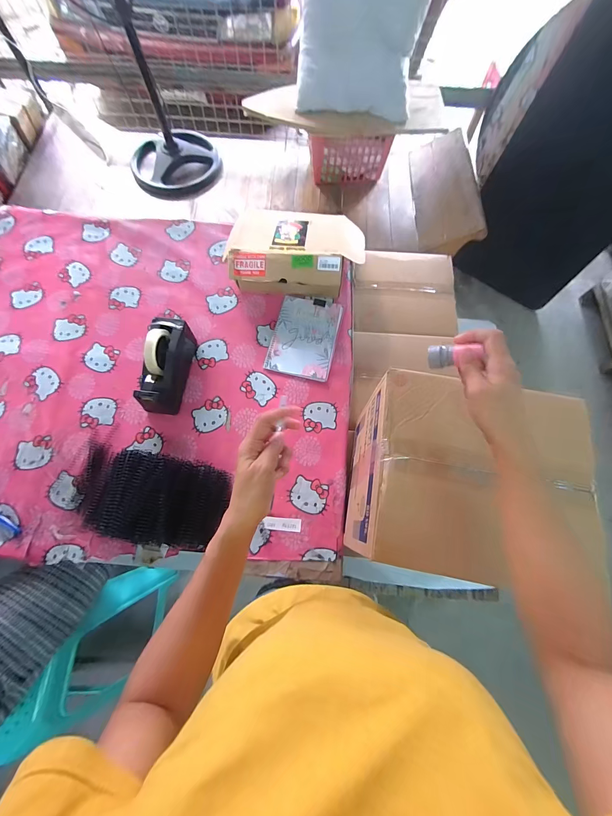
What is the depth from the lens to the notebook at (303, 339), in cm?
79.7
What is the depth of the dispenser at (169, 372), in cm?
70.7
